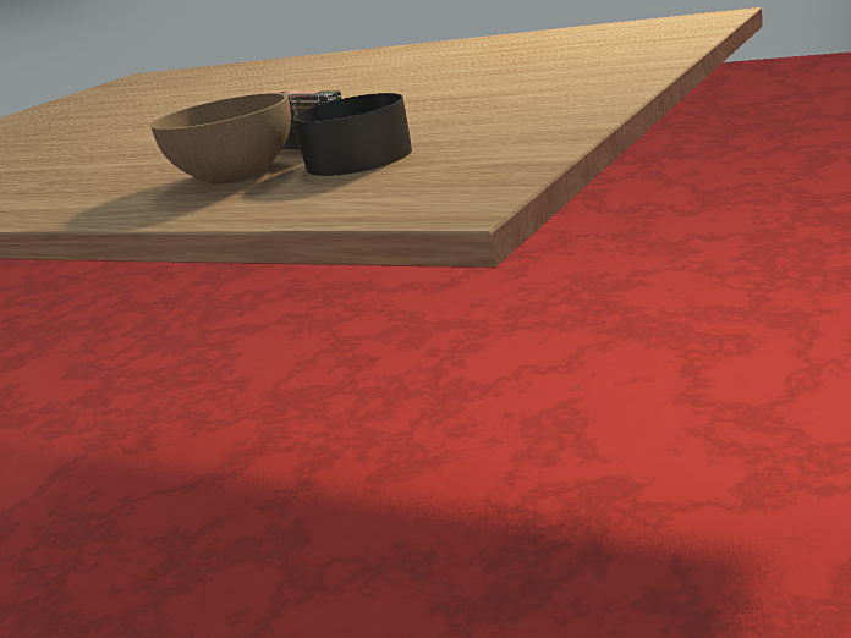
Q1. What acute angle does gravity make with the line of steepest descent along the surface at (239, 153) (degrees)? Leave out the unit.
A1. 27

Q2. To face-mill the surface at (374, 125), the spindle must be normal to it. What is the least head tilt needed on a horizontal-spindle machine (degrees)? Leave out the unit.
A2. 0

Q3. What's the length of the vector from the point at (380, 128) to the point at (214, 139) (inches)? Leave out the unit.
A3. 6

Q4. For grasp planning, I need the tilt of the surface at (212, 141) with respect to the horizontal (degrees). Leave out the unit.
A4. 81

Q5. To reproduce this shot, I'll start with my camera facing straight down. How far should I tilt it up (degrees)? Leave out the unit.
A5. 68

